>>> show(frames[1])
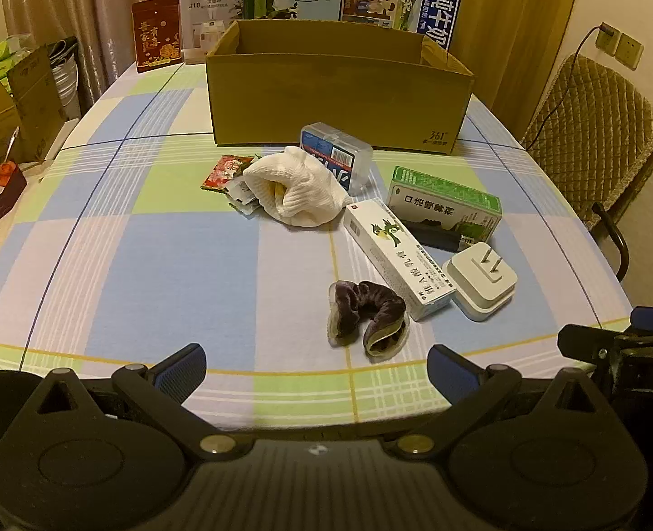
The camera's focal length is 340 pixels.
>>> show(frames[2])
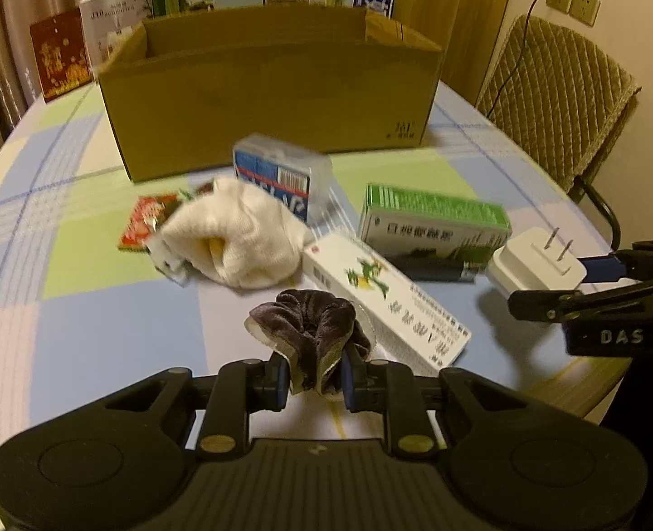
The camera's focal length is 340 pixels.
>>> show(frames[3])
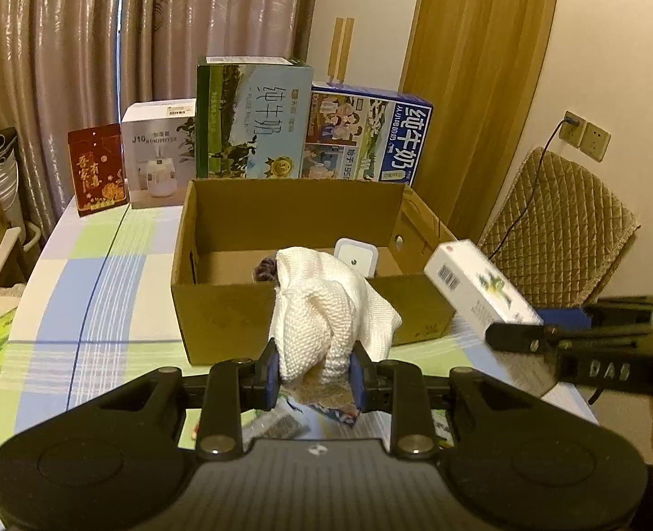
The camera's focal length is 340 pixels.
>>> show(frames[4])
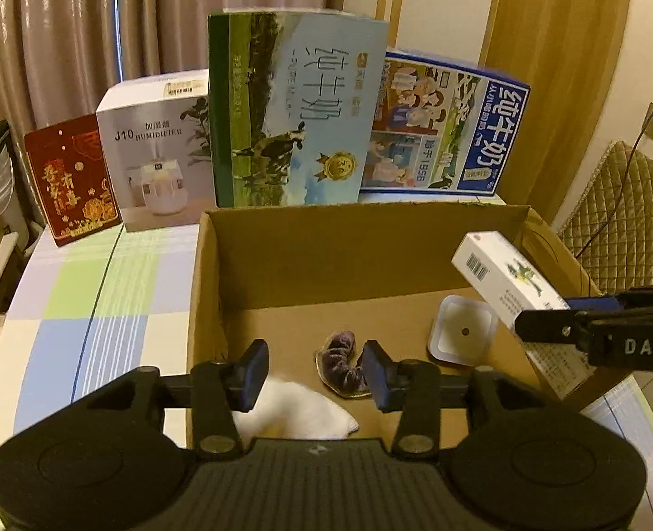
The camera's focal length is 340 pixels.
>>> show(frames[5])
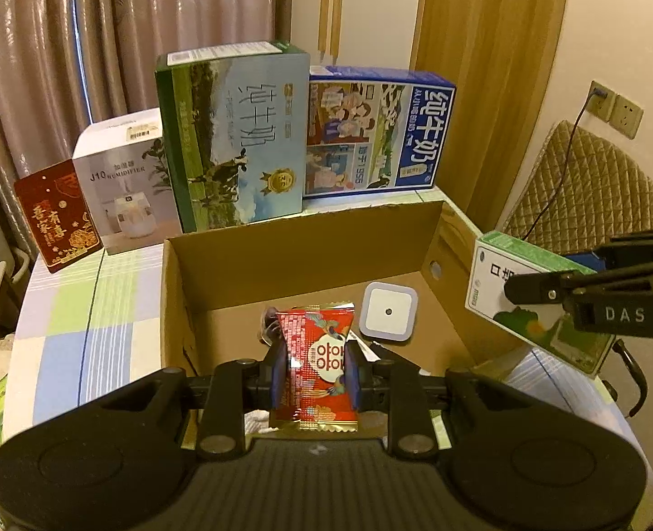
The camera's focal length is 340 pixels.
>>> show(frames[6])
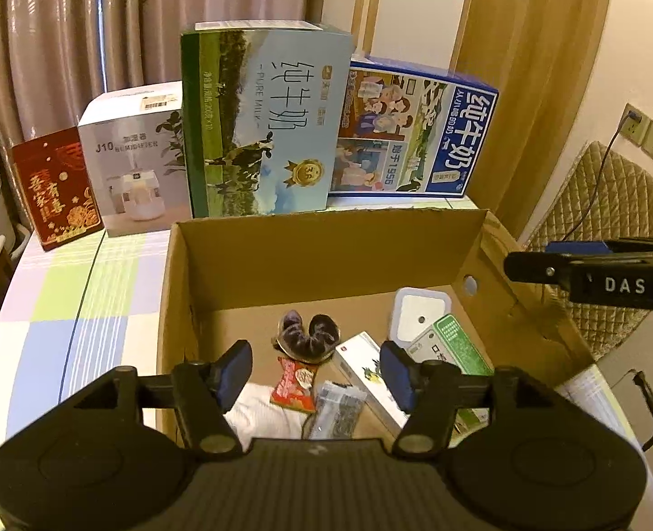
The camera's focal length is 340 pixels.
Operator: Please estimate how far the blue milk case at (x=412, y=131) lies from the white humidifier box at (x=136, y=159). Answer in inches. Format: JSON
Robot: {"value_in": 16.1}
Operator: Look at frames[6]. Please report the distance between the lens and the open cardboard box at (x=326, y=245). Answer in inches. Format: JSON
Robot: {"value_in": 13.2}
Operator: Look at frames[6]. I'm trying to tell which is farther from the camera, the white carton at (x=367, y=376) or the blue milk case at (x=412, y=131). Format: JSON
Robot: {"value": "blue milk case"}
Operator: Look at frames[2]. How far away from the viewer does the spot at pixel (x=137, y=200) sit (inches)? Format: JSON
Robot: {"value_in": 11.7}
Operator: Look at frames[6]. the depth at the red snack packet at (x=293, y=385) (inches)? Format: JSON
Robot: {"value_in": 11.7}
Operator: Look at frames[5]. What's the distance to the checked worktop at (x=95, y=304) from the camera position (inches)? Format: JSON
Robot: {"value_in": 15.8}
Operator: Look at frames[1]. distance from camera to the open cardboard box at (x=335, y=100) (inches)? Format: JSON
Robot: {"value_in": 15.1}
